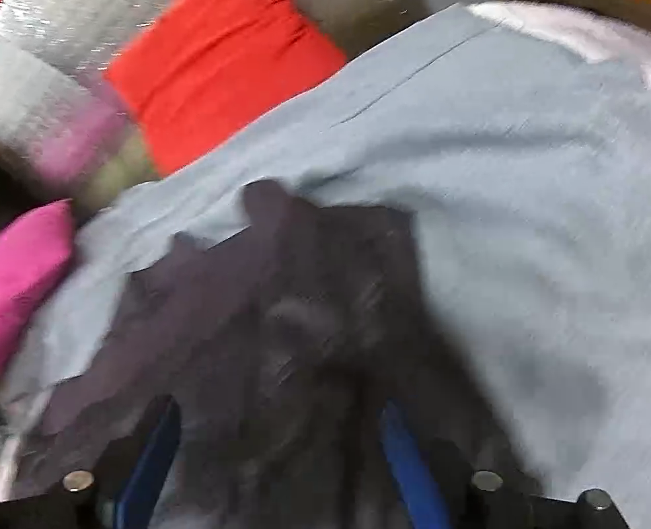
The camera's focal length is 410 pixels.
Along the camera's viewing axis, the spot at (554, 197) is 23.4 centimeters out.
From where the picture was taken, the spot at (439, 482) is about 7.6 centimeters away.
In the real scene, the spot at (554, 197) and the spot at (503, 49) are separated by 22.5 centimeters, point to point.
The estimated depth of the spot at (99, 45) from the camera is 71.1 centimeters.
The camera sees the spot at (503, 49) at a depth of 35.8 centimeters.
